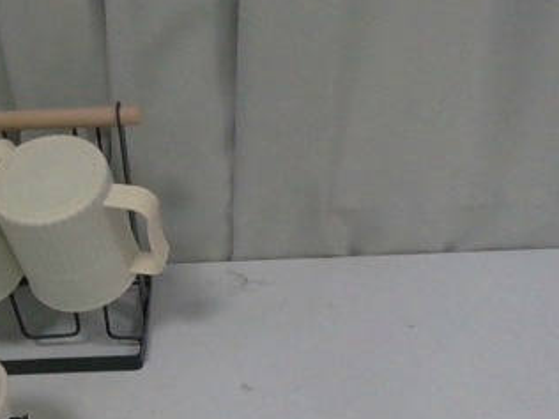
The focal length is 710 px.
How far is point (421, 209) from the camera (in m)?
0.61
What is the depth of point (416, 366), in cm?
51.0
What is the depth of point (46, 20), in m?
0.49
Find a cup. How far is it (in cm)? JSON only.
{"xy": [59, 202], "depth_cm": 41.7}
